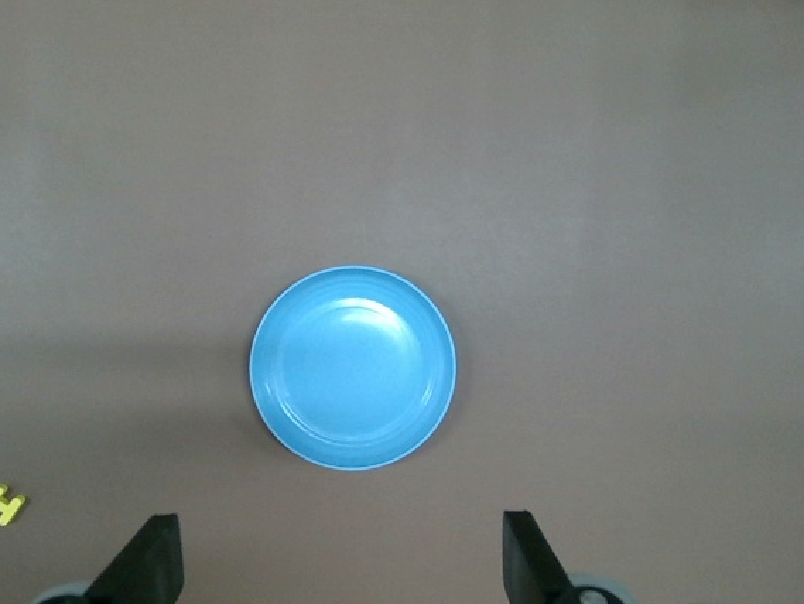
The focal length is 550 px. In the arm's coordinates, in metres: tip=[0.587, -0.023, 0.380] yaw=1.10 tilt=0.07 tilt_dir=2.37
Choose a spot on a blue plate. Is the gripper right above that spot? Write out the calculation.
Blue plate: pixel (355, 368)
Where the gripper would land: (356, 362)
Offset right in the picture ≈ -0.001 m
Offset up in the picture ≈ -0.005 m
Picture right, in the arm's axes = (cos(yaw), sin(yaw)) = (cos(1.10), sin(1.10)) = (0.454, 0.891)
Picture up, in the arm's axes = (-sin(yaw), cos(yaw)) = (-0.891, 0.454)
Move = offset right × picture right + offset up × picture up = -0.001 × (0.454, 0.891) + (-0.005) × (-0.891, 0.454) = (0.004, -0.003) m
Target = tip + move = (0.587, -0.023) + (0.004, -0.003) = (0.591, -0.026) m
Length of the move = √(0.004² + (-0.003)²) = 0.005 m
Lined up (within 0.02 m)? 0.005 < 0.02, so yes
